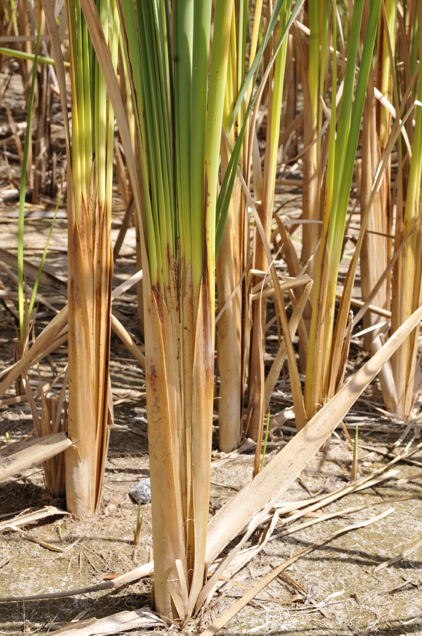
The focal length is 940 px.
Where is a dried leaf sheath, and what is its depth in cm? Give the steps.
Pixel: (89, 356)
Edges: (81, 514), (91, 201)
Size in the image = √((91 - 81)² + (514 - 201)²) = 313 px
Actual size ≈ 29.0 cm
Distance from the camera = focal length · actual size / size in the image = 940 · 29.0 / 313 = 87.1 cm
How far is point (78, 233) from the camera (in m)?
0.847
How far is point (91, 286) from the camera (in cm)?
86.2
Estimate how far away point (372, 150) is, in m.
1.084
